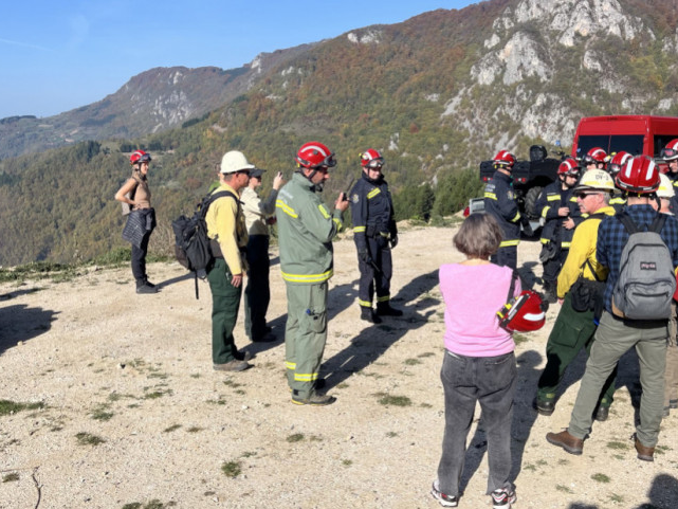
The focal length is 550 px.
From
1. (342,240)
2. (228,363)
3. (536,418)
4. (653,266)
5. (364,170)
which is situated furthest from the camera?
(342,240)

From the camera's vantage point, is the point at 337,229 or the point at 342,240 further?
the point at 342,240

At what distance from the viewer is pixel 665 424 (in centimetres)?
437

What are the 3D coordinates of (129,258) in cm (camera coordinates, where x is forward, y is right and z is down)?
(1125, -424, 9)

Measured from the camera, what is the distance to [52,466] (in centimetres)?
387

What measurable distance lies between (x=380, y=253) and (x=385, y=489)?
3.71 meters

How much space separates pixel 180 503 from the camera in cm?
342

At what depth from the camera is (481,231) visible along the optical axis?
284cm

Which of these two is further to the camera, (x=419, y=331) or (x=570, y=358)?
(x=419, y=331)

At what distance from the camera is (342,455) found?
13.0 feet

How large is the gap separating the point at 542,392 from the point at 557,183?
3509 mm

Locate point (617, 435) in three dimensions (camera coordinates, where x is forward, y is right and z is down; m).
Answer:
(4.22, 2.14, 1.39)

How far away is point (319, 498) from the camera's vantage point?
3447mm

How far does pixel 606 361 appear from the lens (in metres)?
3.69

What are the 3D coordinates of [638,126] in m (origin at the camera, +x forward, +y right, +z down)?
(10.78, 5.89, -2.52)

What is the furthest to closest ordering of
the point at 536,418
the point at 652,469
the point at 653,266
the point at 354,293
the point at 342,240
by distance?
the point at 342,240 > the point at 354,293 > the point at 536,418 > the point at 652,469 > the point at 653,266

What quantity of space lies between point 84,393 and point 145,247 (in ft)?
11.5

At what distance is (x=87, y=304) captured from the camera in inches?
315

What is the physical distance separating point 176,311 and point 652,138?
9.35 meters

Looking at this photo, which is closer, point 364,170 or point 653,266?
point 653,266

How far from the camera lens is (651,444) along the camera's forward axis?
3.80 m

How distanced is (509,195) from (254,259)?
3208 millimetres

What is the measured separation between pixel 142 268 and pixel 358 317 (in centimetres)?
352
